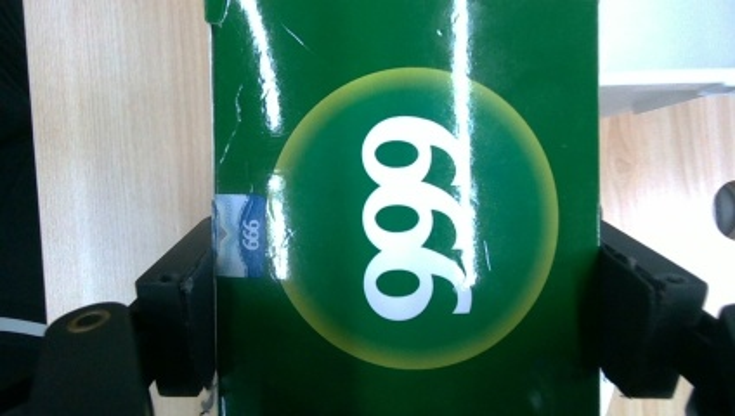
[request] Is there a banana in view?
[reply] No, there isn't
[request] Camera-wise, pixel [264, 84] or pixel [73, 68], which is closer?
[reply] pixel [264, 84]
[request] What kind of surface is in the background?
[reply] It is a light wood-grain surface.
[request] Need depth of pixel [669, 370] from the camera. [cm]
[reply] 6.8cm
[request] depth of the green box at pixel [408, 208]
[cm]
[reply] 7.4cm
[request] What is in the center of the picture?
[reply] A green 999 box
